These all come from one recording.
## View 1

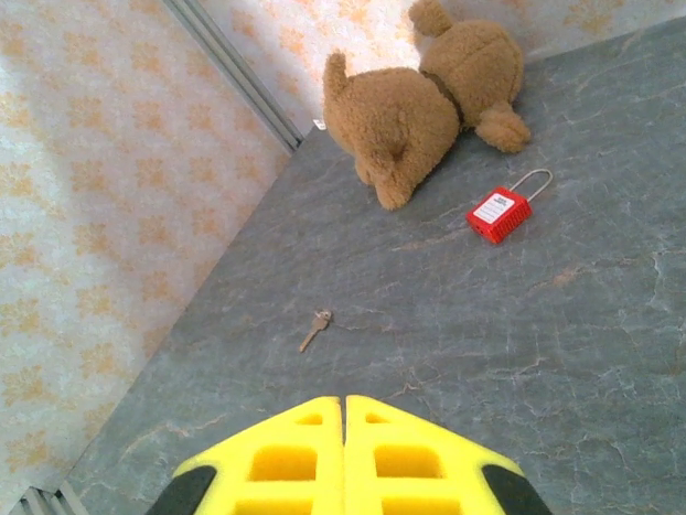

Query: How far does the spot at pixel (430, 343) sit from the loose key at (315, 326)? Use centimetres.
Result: approx. 14.2 cm
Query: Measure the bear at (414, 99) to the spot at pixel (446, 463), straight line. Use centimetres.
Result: approx. 45.0 cm
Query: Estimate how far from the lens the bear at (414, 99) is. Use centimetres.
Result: approx. 46.4 cm
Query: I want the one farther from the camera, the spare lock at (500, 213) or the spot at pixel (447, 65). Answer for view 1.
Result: the spot at pixel (447, 65)
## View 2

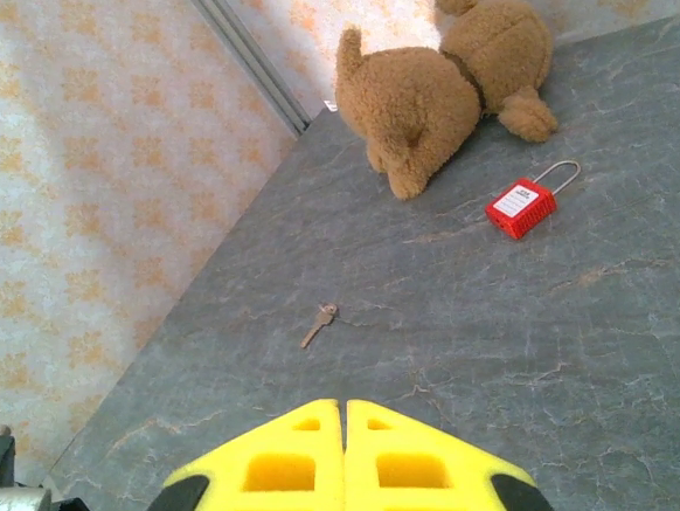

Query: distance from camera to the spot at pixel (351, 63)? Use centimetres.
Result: approx. 46.3 cm
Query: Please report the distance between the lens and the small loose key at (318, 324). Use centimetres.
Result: approx. 46.1 cm
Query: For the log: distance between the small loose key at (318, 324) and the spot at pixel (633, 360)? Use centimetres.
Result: approx. 27.4 cm
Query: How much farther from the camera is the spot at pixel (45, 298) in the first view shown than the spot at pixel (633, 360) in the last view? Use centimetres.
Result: 33.6 cm
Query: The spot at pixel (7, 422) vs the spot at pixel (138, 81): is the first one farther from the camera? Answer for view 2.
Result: no
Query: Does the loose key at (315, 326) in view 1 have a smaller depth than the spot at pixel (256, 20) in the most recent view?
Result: yes
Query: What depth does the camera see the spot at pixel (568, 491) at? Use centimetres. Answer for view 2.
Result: approx. 25.2 cm
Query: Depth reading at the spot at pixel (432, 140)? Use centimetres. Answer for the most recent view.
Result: approx. 47.7 cm
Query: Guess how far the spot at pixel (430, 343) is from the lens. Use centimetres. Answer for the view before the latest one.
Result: approx. 36.9 cm
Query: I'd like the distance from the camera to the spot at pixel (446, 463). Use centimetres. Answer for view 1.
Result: approx. 6.6 cm
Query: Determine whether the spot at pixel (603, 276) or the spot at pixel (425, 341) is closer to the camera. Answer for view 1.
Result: the spot at pixel (603, 276)
